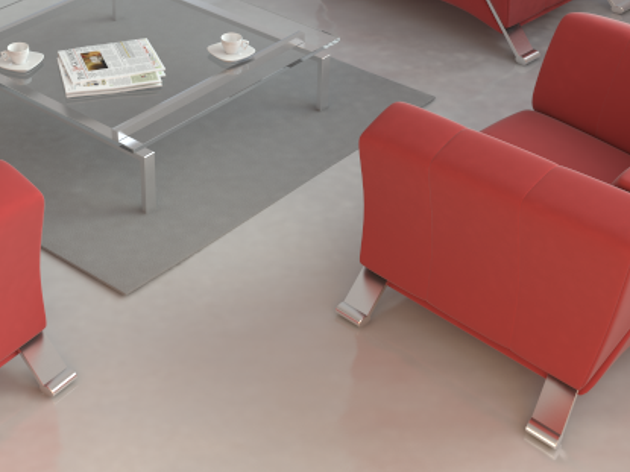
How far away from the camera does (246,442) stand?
3.72m

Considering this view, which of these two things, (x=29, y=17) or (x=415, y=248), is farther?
(x=29, y=17)

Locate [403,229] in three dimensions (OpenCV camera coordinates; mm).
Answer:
(257, -20, 3971)

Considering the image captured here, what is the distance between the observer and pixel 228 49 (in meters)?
4.90

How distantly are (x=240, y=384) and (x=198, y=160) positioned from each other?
121cm

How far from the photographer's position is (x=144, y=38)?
16.3 feet

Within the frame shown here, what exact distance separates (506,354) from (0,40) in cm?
231

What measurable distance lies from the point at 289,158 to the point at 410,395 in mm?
1301

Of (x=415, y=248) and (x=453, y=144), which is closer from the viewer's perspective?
(x=453, y=144)

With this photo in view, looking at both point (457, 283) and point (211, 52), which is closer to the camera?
point (457, 283)

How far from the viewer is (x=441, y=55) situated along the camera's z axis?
18.4 feet

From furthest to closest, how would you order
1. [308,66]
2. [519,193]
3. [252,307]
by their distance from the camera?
[308,66]
[252,307]
[519,193]

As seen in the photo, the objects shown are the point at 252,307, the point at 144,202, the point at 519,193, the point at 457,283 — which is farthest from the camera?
the point at 144,202

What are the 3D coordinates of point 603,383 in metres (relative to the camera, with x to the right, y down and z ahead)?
(0.83, 0.42, 3.97)

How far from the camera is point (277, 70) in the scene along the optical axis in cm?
486

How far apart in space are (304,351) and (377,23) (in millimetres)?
2235

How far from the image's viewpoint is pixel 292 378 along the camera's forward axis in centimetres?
394

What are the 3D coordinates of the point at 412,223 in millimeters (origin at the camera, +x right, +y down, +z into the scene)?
(280, -37, 3924)

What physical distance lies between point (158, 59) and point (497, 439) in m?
1.92

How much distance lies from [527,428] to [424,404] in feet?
0.97

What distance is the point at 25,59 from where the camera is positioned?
4.81 meters

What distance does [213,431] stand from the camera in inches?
147

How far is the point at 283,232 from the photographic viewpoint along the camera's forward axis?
4530 millimetres
